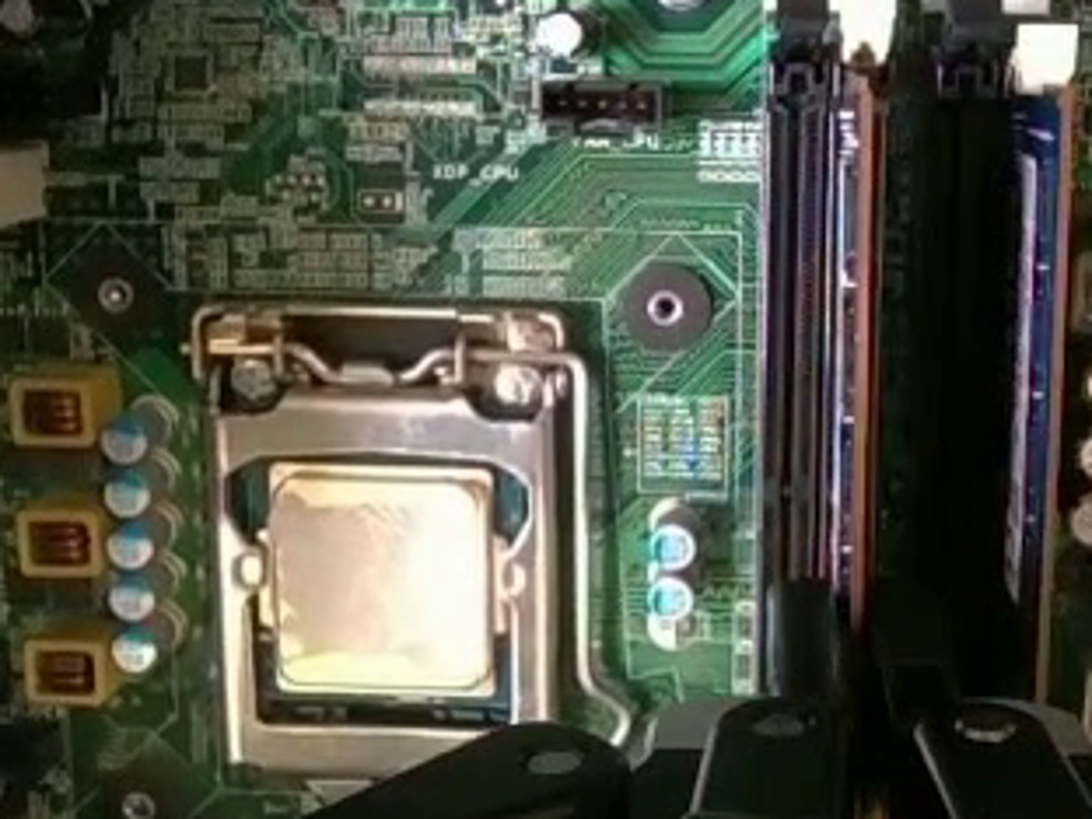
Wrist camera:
(1) If the photo were flipped horizontally, which side would the square silver processor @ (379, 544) be on, right or left? Return JSON.
Solution: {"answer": "right"}
(2) If only the left half of the picture were kept, would the square silver processor be cropped out? Return JSON.
Solution: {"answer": "no"}
